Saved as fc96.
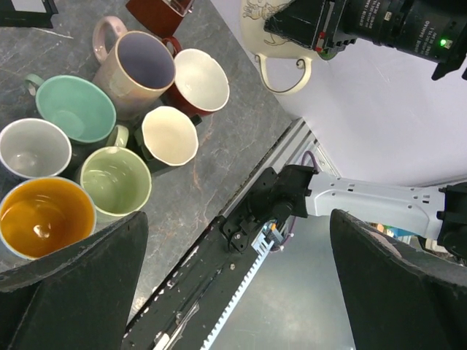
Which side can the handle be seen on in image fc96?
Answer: left
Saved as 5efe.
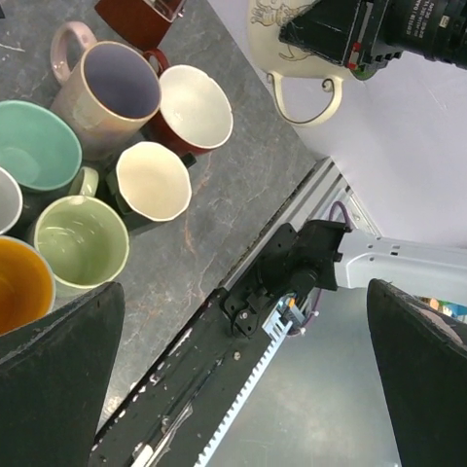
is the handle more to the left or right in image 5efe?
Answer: left
